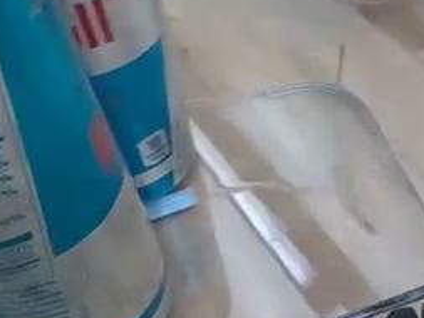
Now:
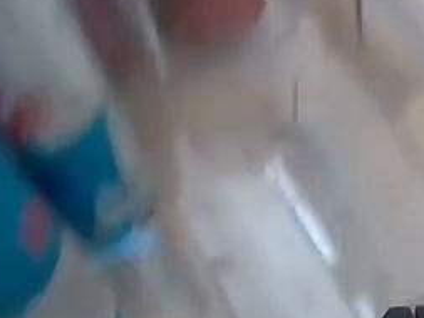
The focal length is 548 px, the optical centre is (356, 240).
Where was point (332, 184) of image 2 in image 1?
[381, 130]
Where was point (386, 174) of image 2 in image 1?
out of view
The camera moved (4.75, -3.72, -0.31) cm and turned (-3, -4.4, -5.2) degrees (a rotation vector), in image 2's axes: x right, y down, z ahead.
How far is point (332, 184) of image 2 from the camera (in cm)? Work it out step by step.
Match in image 1: (381, 130)
Lens distortion: small
Without the rotation = (381, 130) rotated by (3, 4.4, 5.2) degrees = (435, 104)
Parallax in x = 435 - 332 = 103 px
Pixels from centre = 435 - 356 = 79 px
Depth = (focal length * move right - pixels from centre * move ahead) / parallax = (548 * 4.75 - 79 * (-0.31)) / 103 = (2603 - (-24.49)) / 103 = 2627.49 / 103 = 25.5 cm
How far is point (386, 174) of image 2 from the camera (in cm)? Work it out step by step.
Match in image 1: out of view, so can't triangulate
Depth by eye ~ 26.1 cm
